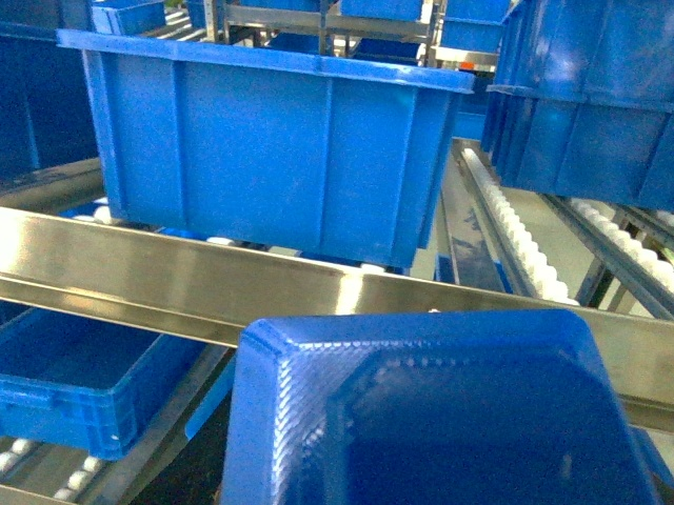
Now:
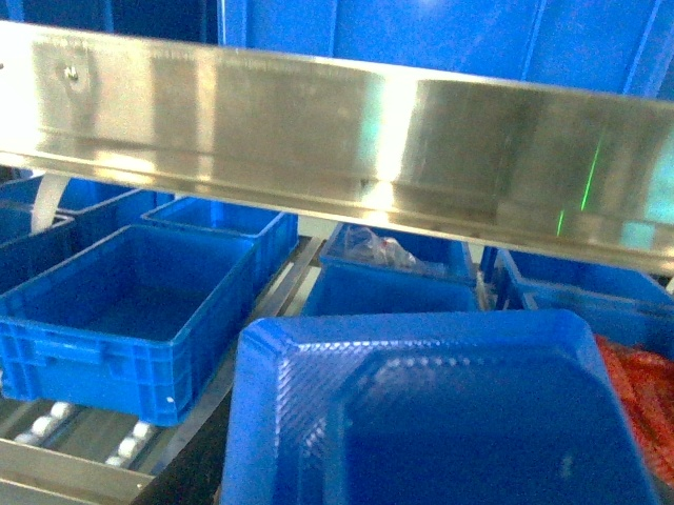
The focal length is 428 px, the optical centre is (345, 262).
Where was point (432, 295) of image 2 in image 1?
hidden
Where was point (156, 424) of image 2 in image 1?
[103, 458]
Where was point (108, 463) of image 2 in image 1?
[56, 496]
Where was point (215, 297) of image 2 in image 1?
[159, 344]
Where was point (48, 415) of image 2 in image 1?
[9, 450]
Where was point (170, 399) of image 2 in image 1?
[114, 437]
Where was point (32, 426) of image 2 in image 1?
out of view
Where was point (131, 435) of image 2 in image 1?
[80, 469]
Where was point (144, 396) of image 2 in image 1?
[92, 435]
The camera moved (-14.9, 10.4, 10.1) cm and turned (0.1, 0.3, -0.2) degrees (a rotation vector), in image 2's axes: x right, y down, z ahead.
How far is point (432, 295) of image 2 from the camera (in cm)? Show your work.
Match in image 1: hidden, so can't triangulate
Estimated depth ~ 91.2 cm
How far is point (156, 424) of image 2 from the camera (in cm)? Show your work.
Match in image 1: (103, 458)
Lens distortion: small
With the camera's turn undone = (103, 458) rotated by (-0.1, -0.3, 0.2) degrees = (99, 459)
Parallax in x = 99 - 156 = -57 px
Pixels from centre = 99 - 345 = -246 px
Depth = (focal length * move right - pixels from centre * move ahead) / parallax = (428 * (-14.9) - (-246) * 10.1) / (-57) = (-6377.2 - (-2484.6)) / (-57) = -3892.6 / (-57) = 68.3 cm
